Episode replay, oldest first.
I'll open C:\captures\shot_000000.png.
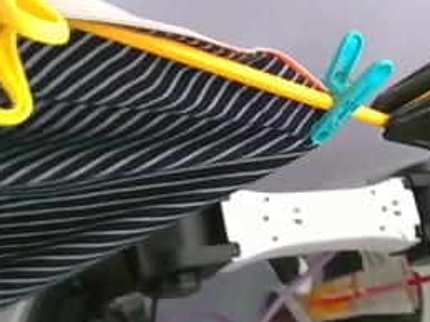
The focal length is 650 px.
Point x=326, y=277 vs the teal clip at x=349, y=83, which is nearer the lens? the teal clip at x=349, y=83
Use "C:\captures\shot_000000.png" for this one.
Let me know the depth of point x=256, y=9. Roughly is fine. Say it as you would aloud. seventy-four centimetres
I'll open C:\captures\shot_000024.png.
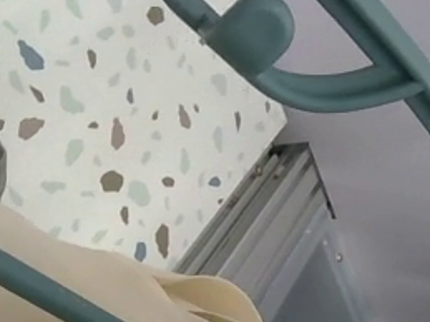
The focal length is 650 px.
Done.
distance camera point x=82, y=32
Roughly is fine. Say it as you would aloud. forty-six centimetres
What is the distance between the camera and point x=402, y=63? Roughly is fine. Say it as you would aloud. ten centimetres
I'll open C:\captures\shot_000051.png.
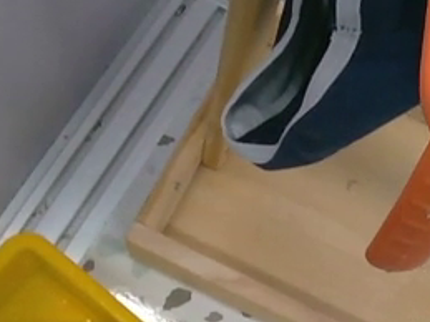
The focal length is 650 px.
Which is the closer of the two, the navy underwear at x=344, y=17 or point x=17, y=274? the navy underwear at x=344, y=17
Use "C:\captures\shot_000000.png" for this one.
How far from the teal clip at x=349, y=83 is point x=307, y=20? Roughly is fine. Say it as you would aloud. forty-seven centimetres
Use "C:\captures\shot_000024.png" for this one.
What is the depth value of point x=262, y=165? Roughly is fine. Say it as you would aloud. sixty-four centimetres
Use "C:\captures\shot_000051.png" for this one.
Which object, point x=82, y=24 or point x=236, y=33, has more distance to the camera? point x=82, y=24
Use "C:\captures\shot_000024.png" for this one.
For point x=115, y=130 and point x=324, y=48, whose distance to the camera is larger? point x=324, y=48
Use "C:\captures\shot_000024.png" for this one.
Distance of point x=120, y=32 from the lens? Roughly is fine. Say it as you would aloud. forty-nine centimetres
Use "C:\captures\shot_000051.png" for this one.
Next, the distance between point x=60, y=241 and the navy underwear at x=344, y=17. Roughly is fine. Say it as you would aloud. thirty-seven centimetres
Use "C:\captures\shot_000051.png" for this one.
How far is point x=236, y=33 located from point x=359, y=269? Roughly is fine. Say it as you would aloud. twenty-five centimetres
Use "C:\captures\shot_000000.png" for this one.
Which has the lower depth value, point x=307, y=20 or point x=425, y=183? point x=425, y=183
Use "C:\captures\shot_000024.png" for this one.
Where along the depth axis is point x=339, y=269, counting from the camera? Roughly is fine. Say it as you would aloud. seventy-two centimetres
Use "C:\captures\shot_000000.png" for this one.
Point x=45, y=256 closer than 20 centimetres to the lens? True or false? false
